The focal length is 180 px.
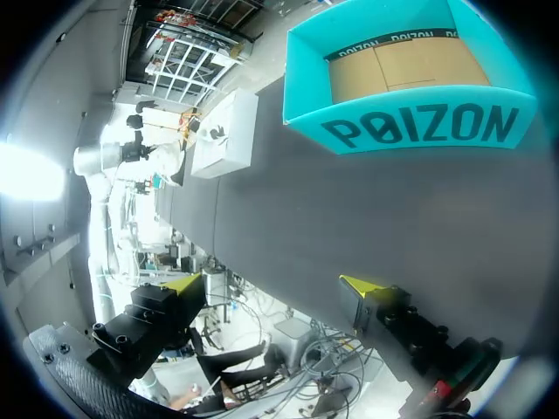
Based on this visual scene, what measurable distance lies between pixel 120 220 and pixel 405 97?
6.246 feet

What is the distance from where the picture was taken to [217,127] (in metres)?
0.690

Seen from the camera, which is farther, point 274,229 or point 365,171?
point 274,229

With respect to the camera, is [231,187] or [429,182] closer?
[429,182]

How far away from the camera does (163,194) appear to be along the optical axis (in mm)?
2322

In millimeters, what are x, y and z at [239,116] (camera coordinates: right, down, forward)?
(-116, -326, 566)

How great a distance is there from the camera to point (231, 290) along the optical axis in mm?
2119

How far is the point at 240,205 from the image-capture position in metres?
0.635

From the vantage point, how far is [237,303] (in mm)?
2056

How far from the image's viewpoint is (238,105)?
558 millimetres

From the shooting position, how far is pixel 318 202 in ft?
1.291

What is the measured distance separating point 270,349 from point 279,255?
975mm

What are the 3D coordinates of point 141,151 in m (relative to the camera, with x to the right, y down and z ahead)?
(-0.486, -0.221, 0.523)

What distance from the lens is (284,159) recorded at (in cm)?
48.4

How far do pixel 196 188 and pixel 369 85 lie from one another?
103.2 centimetres

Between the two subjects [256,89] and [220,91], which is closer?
[256,89]

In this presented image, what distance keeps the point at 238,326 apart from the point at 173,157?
2299 mm

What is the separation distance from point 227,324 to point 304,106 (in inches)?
109.57

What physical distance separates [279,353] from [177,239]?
3.703 meters

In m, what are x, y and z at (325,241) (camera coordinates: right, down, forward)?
(0.109, 0.062, 0.374)

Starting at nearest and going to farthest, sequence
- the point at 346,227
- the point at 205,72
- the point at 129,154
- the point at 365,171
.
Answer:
the point at 365,171 → the point at 346,227 → the point at 129,154 → the point at 205,72

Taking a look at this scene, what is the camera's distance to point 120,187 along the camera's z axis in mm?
1302

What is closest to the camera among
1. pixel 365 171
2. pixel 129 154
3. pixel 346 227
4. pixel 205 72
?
pixel 365 171
